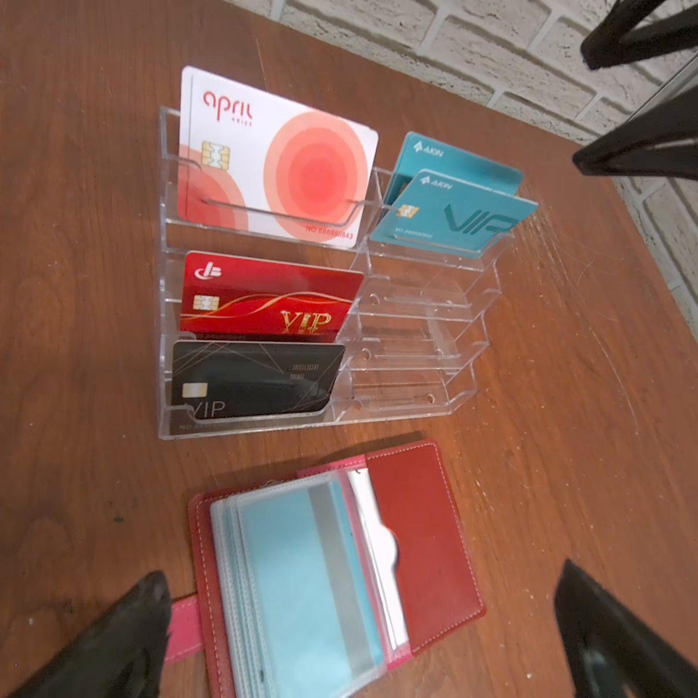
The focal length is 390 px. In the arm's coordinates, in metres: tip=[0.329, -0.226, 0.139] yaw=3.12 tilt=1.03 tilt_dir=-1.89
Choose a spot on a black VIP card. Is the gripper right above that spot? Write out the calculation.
Black VIP card: pixel (233, 379)
Going straight down, the gripper lands at: (257, 592)
Error right in the image ≈ -0.027 m
Error up in the image ≈ 0.087 m
Image right, in the arm's axes = (cos(yaw), sin(yaw)) = (cos(3.12), sin(3.12)) = (-1.000, 0.022)
Image up, in the arm's axes = (-sin(yaw), cos(yaw)) = (-0.022, -1.000)
Move = error right · image right + error up · image up = -0.027 · (-1.000, 0.022) + 0.087 · (-0.022, -1.000) = (0.025, -0.088) m
Goal = tip + move = (0.329, -0.226) + (0.025, -0.088) = (0.354, -0.314) m
Distance to move = √(0.025² + (-0.088)²) = 0.091 m
Lined up (within 0.02 m)? 0.091 ≥ 0.02, so no
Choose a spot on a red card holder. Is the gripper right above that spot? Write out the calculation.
Red card holder: pixel (439, 590)
Going straight down, the gripper lands at: (257, 592)
Error right in the image ≈ 0.110 m
Error up in the image ≈ 0.000 m
Image right, in the arm's axes = (cos(yaw), sin(yaw)) = (cos(3.12), sin(3.12)) = (-1.000, 0.022)
Image up, in the arm's axes = (-sin(yaw), cos(yaw)) = (-0.022, -1.000)
Move = error right · image right + error up · image up = 0.110 · (-1.000, 0.022) + 0.000 · (-0.022, -1.000) = (-0.110, 0.002) m
Goal = tip + move = (0.329, -0.226) + (-0.110, 0.002) = (0.219, -0.224) m
Distance to move = √((-0.110)² + 0.002²) = 0.110 m
Lined up (within 0.02 m)? 0.110 ≥ 0.02, so no
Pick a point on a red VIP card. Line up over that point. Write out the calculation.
Red VIP card: pixel (245, 299)
Going straight down, the gripper lands at: (257, 592)
Error right in the image ≈ -0.031 m
Error up in the image ≈ 0.116 m
Image right, in the arm's axes = (cos(yaw), sin(yaw)) = (cos(3.12), sin(3.12)) = (-1.000, 0.022)
Image up, in the arm's axes = (-sin(yaw), cos(yaw)) = (-0.022, -1.000)
Move = error right · image right + error up · image up = -0.031 · (-1.000, 0.022) + 0.116 · (-0.022, -1.000) = (0.028, -0.117) m
Goal = tip + move = (0.329, -0.226) + (0.028, -0.117) = (0.357, -0.343) m
Distance to move = √(0.028² + (-0.117)²) = 0.120 m
Lined up before moving (within 0.02 m)? 0.120 ≥ 0.02, so no
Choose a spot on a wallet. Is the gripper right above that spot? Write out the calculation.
Wallet: pixel (338, 580)
Going straight down, the gripper lands at: (257, 592)
Error right in the image ≈ 0.040 m
Error up in the image ≈ 0.005 m
Image right, in the arm's axes = (cos(yaw), sin(yaw)) = (cos(3.12), sin(3.12)) = (-1.000, 0.022)
Image up, in the arm's axes = (-sin(yaw), cos(yaw)) = (-0.022, -1.000)
Move = error right · image right + error up · image up = 0.040 · (-1.000, 0.022) + 0.005 · (-0.022, -1.000) = (-0.040, -0.004) m
Goal = tip + move = (0.329, -0.226) + (-0.040, -0.004) = (0.289, -0.230) m
Distance to move = √((-0.040)² + (-0.004)²) = 0.040 m
Lined up (within 0.02 m)? 0.040 ≥ 0.02, so no
